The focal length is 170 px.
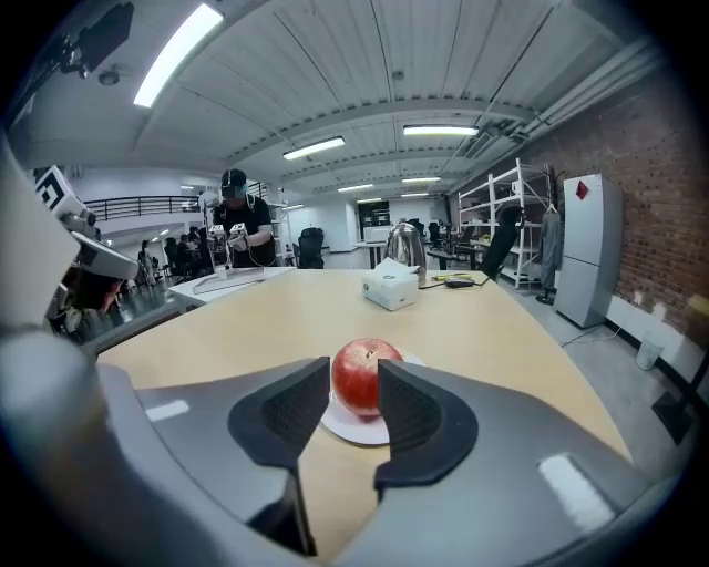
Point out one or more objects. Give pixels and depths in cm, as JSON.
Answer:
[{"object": "apple", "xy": [358, 373], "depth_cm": 13.7}]

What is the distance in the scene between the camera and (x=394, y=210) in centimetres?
504.4

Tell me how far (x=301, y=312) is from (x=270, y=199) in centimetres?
491.0

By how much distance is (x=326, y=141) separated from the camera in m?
2.212

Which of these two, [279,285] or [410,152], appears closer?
[279,285]

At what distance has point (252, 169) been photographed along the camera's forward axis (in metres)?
3.251

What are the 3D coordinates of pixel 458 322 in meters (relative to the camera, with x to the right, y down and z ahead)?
(0.211, 0.090, 0.312)

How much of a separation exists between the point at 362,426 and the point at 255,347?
0.260m

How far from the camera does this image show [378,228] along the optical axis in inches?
98.78

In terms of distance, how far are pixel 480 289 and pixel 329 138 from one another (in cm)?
296.7

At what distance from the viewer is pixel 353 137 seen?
270.4 cm

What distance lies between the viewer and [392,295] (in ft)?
1.270

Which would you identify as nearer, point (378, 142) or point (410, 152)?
point (378, 142)

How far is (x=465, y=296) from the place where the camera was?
1.403ft

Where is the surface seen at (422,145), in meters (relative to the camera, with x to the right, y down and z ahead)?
(1.460, -2.947, 2.985)

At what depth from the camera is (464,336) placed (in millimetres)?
268

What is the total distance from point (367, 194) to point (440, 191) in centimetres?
228.0
